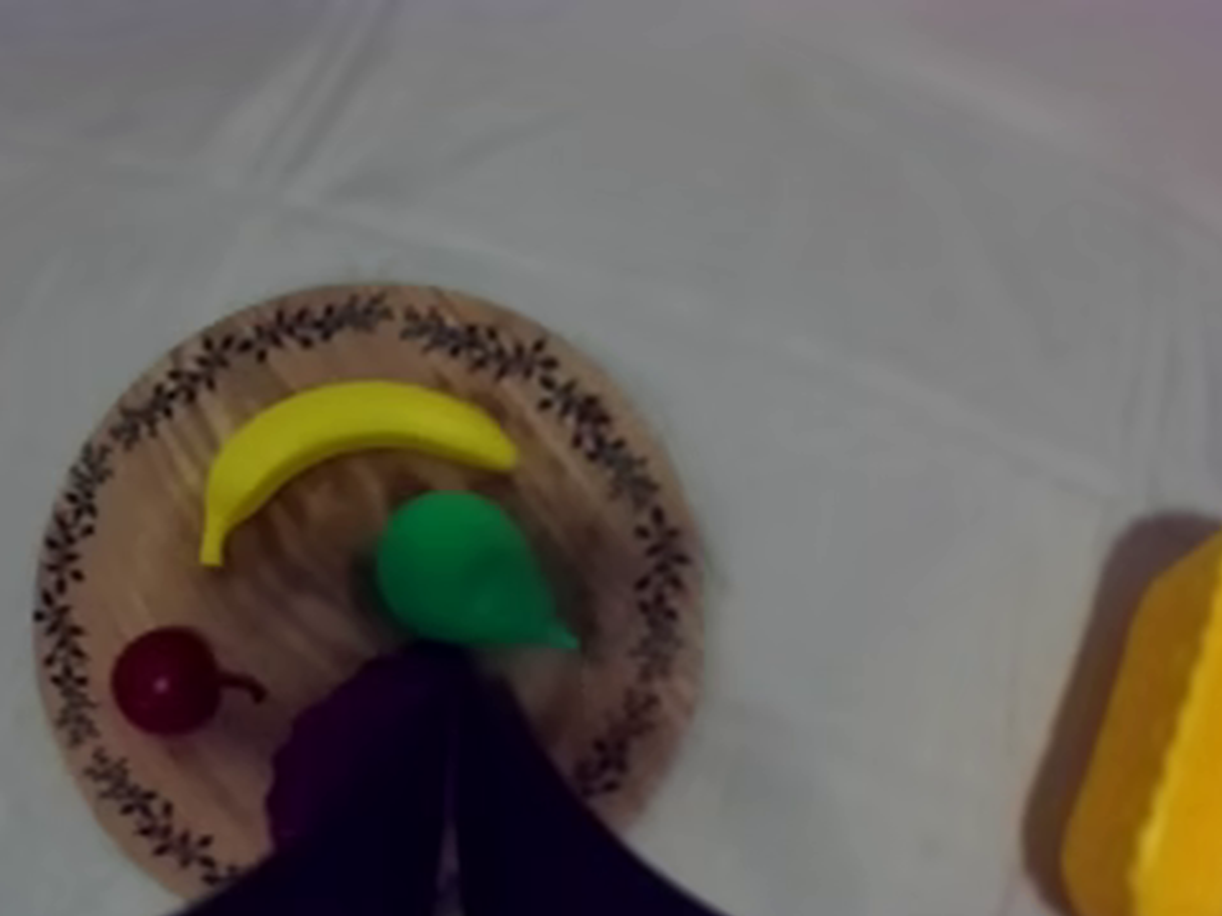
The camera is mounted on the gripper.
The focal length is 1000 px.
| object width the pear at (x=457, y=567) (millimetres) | 65 |
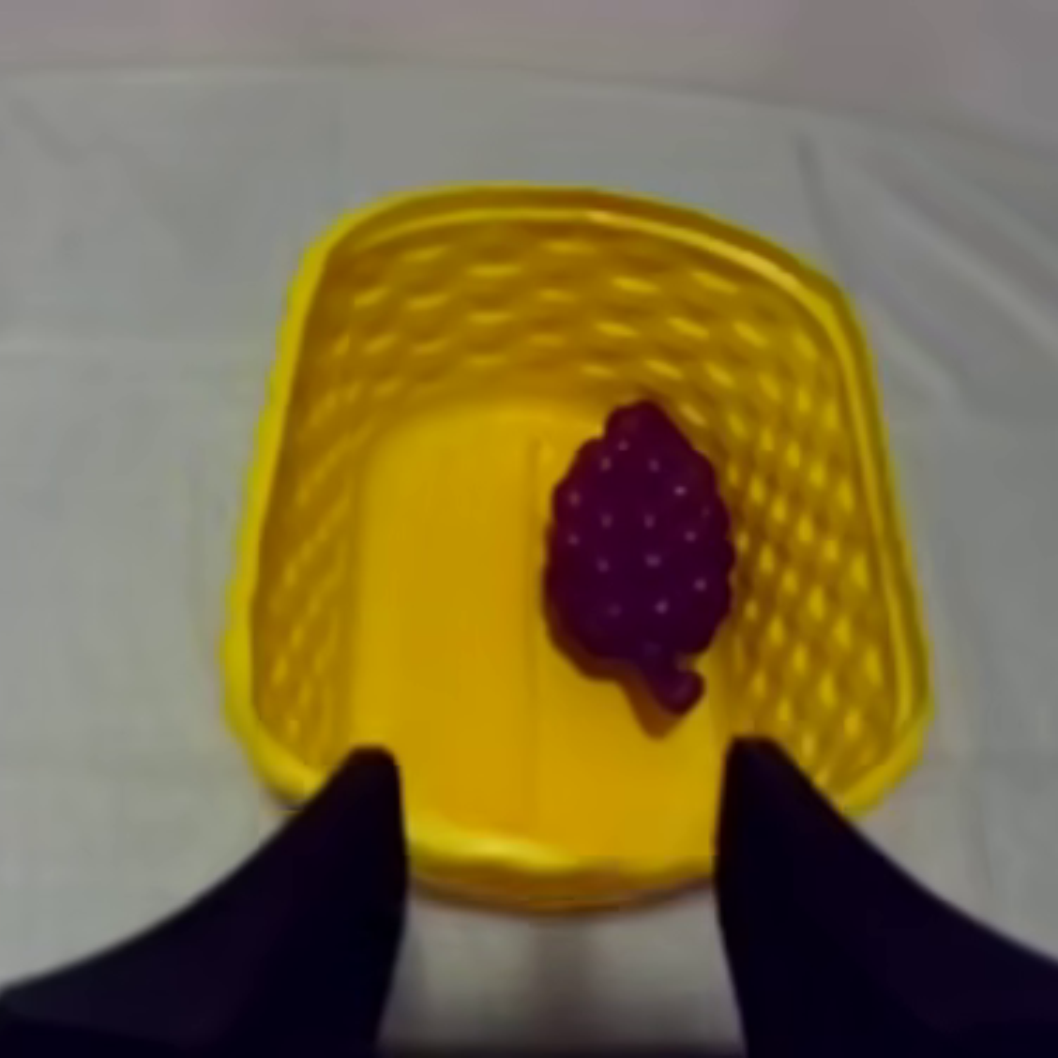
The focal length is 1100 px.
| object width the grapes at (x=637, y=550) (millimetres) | 61 |
